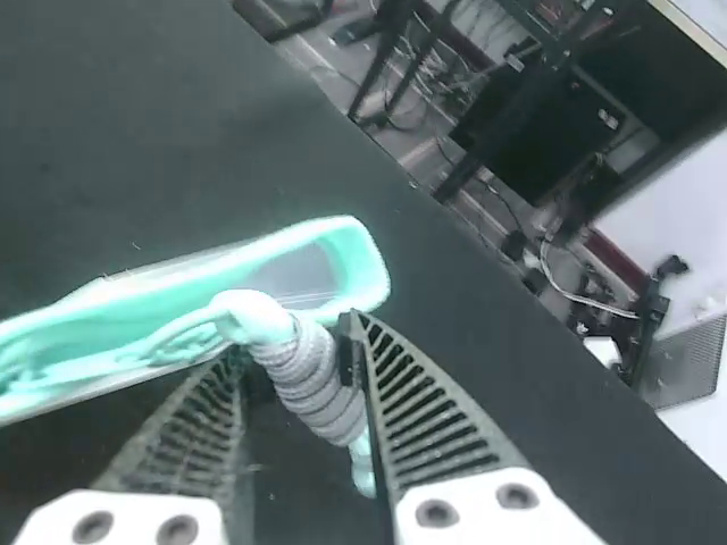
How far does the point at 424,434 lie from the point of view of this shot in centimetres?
8.9 cm
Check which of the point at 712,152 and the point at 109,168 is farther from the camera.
the point at 712,152
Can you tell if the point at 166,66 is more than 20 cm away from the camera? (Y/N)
Y
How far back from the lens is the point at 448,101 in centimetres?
187.1 cm
